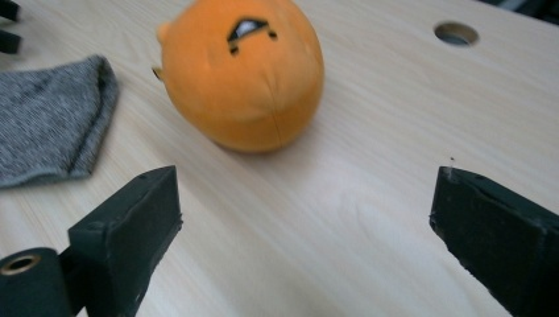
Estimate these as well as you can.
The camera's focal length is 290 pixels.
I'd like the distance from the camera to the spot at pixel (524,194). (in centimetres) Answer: 22.1 cm
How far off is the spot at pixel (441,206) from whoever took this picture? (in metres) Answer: 0.089 m
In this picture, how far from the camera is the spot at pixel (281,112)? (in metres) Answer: 0.195 m
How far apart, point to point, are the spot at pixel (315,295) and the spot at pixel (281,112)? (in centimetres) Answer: 12.3 cm
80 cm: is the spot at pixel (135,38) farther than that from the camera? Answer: no
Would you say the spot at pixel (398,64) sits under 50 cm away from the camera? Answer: yes
